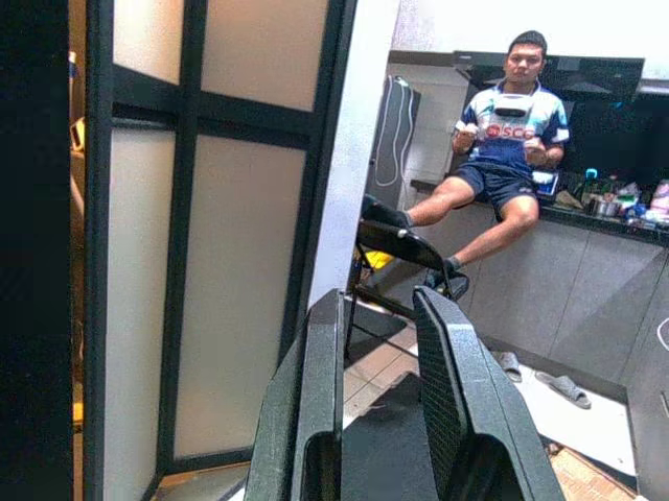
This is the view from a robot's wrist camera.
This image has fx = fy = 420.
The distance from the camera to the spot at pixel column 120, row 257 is 722 millimetres.
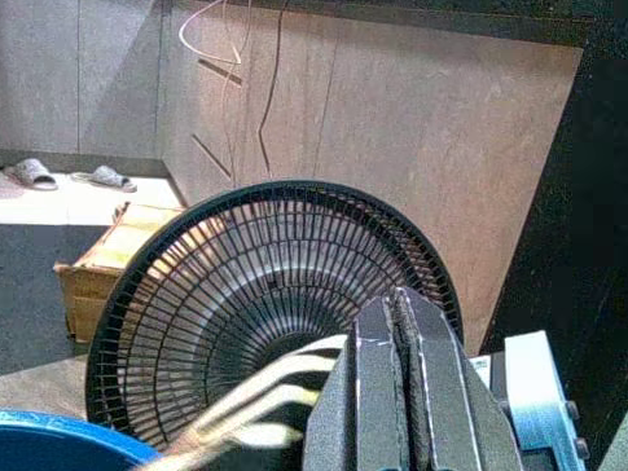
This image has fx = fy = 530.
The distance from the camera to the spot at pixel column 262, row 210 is 443 millimetres.
